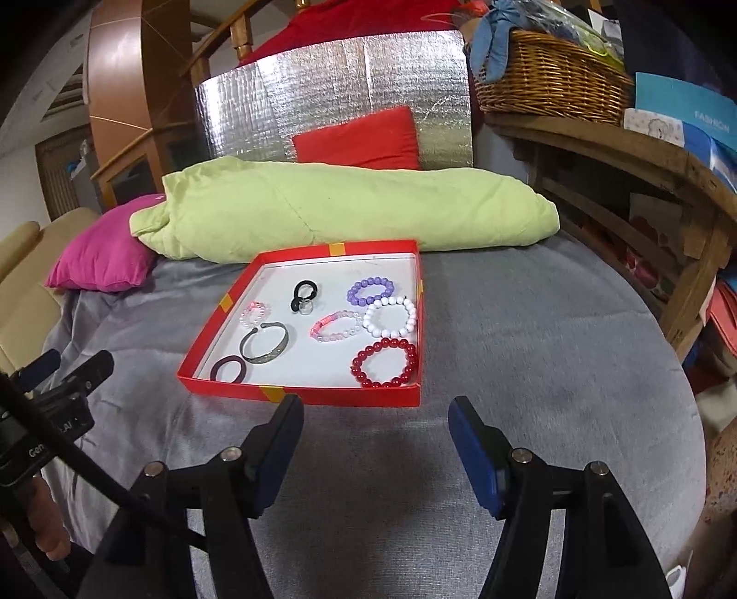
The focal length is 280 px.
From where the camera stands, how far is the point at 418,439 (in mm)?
213

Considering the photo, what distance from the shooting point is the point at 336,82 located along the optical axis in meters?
0.693

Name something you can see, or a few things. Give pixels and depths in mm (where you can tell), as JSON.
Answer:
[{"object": "red bead bracelet", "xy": [385, 363]}, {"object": "grey bed cover", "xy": [530, 332], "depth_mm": 285}, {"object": "shallow red cardboard box", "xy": [341, 395], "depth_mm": 233}]

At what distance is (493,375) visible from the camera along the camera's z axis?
25.2cm

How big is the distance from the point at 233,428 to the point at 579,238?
0.990m

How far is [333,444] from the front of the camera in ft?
0.714

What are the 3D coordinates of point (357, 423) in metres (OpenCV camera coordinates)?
(-0.014, 0.084, 0.231)

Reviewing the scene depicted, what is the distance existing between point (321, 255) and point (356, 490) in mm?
356

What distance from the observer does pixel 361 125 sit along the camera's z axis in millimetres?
764

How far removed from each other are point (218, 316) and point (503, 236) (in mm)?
439

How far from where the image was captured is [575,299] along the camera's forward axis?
0.312 meters

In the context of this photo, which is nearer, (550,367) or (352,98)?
(550,367)

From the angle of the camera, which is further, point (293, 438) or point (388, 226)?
point (388, 226)

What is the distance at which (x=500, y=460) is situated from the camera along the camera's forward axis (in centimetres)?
7.3

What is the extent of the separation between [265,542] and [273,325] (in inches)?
9.79

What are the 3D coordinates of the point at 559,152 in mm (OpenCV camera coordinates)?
(669, -619, 714)

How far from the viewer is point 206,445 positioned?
0.223 meters

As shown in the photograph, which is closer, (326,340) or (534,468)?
(534,468)
